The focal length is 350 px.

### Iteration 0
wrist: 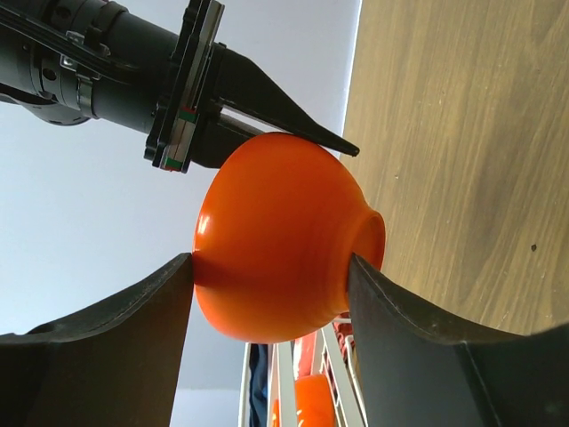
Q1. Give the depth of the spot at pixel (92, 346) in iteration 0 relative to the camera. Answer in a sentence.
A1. The spot at pixel (92, 346) in iteration 0 sits about 69 millimeters away.

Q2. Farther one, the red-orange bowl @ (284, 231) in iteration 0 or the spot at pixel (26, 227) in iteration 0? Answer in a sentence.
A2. The farther one is the spot at pixel (26, 227) in iteration 0.


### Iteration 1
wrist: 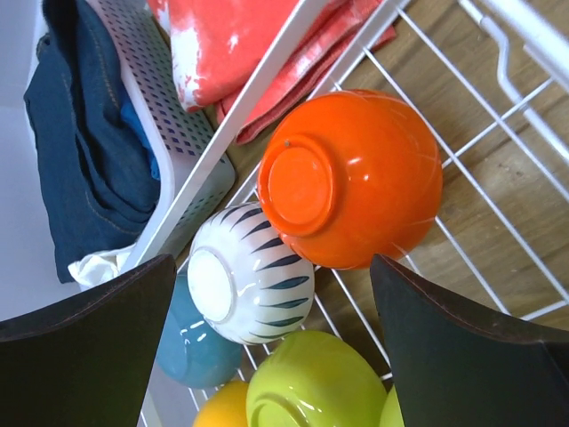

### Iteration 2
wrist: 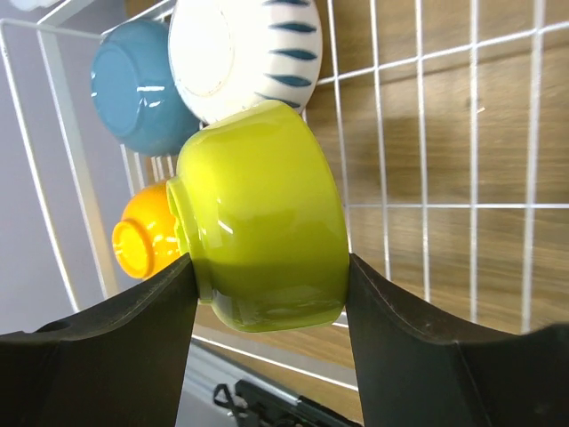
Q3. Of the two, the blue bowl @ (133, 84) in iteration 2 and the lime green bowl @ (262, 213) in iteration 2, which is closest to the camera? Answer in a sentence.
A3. The lime green bowl is closer.

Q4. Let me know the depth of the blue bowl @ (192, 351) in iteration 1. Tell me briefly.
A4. About 300 millimeters from the camera.


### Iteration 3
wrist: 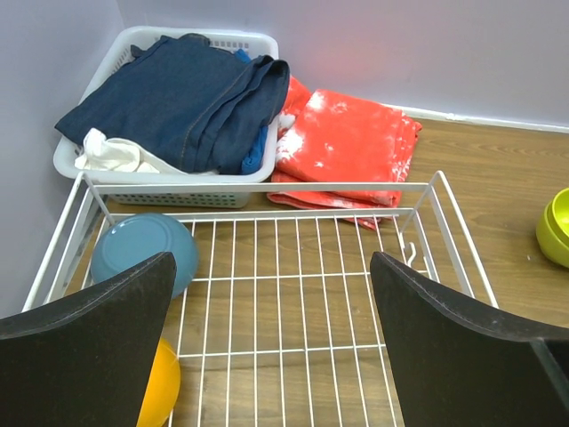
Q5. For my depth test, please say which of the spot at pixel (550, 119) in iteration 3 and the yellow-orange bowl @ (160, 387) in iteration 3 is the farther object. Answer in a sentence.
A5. The spot at pixel (550, 119) in iteration 3 is the farther one.

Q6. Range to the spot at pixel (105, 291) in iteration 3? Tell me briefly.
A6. Depth: 101 millimeters.

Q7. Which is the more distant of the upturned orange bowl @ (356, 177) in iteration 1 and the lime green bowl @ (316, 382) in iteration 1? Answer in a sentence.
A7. My answer is the lime green bowl.

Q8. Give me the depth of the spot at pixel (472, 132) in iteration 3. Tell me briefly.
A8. 657 millimeters from the camera.

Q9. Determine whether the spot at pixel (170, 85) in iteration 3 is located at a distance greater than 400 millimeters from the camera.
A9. Yes

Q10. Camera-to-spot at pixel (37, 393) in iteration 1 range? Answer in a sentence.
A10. Its depth is about 69 millimeters.

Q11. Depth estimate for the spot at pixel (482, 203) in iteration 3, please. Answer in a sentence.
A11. Its depth is about 555 millimeters.

